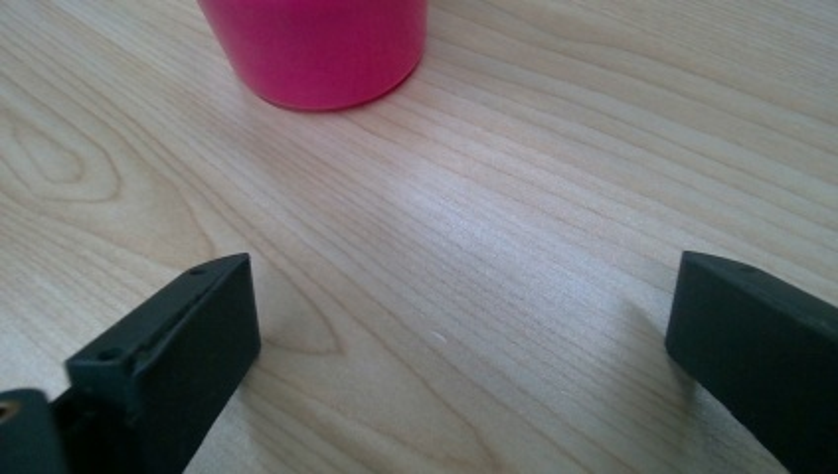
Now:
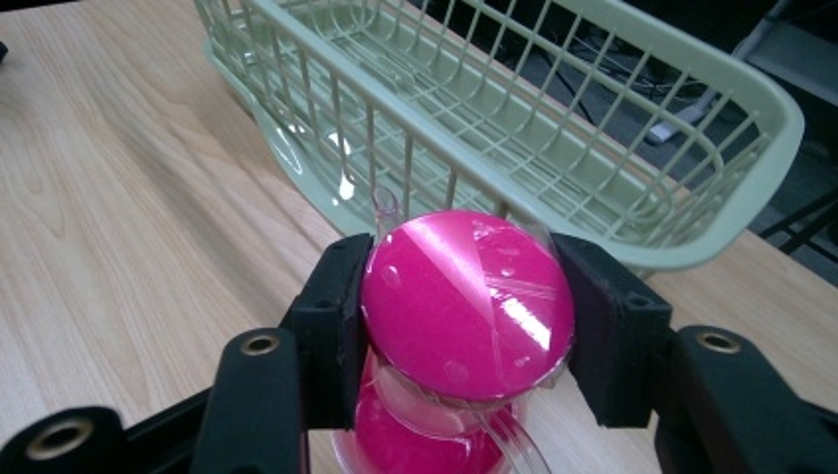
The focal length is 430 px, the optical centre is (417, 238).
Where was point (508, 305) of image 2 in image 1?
out of view
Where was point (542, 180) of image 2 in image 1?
out of view
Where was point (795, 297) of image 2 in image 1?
out of view
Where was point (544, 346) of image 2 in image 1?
out of view
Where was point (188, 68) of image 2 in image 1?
out of view
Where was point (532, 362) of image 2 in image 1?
out of view
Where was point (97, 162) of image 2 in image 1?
out of view
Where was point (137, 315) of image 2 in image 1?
out of view
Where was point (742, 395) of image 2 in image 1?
on the gripper
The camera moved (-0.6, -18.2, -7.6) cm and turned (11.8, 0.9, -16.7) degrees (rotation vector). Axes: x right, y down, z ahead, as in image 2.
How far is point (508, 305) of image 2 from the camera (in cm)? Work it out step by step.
In image 1: out of view, so can't triangulate
Estimated depth ≈ 8.3 cm
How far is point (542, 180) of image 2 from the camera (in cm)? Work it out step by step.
In image 1: out of view, so can't triangulate
Estimated depth ≈ 35.9 cm
